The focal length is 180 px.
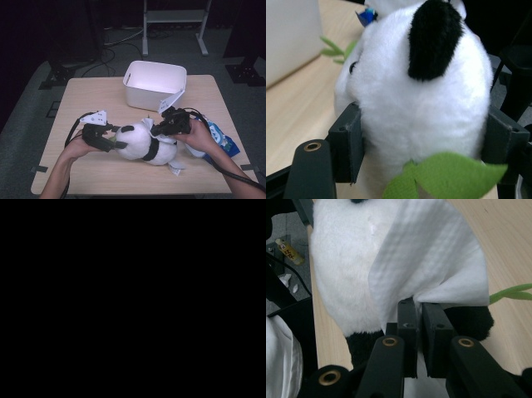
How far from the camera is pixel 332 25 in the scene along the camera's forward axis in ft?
1.419

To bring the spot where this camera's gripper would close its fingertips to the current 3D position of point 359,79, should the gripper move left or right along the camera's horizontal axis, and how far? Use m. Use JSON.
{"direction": "left", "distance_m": 0.033}

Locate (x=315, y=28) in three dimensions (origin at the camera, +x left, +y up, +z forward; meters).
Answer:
(0.143, 0.122, 0.310)

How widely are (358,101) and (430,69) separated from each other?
4.1 centimetres

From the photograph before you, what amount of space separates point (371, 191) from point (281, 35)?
0.263 meters

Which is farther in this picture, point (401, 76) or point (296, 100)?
point (296, 100)

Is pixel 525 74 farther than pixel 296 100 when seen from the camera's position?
Yes

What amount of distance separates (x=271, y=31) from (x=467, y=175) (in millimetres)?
292

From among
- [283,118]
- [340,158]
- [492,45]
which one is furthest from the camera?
[492,45]

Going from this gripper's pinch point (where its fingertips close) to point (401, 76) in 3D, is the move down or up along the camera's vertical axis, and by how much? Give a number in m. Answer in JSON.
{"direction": "up", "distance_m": 0.018}

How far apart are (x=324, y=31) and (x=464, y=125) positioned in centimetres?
42.3

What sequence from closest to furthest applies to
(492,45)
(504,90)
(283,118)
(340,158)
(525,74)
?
(340,158) → (283,118) → (525,74) → (492,45) → (504,90)

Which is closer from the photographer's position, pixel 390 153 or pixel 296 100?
pixel 390 153

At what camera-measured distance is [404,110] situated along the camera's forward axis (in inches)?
3.25

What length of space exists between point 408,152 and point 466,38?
0.059 metres

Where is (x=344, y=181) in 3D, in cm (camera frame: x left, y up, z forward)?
(2.3, -3.4, 7.5)

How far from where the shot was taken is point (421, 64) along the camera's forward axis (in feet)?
0.250

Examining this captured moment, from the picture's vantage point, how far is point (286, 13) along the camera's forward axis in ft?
0.828

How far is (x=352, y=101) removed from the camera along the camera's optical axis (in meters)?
0.099

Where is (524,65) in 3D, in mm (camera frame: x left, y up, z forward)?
(-262, 70, 367)

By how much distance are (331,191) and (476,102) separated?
6.5 cm

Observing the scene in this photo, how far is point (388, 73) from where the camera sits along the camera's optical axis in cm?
8.5

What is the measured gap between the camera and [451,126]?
0.077 m

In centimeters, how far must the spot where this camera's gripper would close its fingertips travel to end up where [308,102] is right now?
22.6

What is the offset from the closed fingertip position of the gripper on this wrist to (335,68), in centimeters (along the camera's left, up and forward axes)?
(13.0, 6.5, 22.4)

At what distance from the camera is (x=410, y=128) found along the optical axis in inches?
3.21

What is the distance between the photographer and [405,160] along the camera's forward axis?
0.084 metres
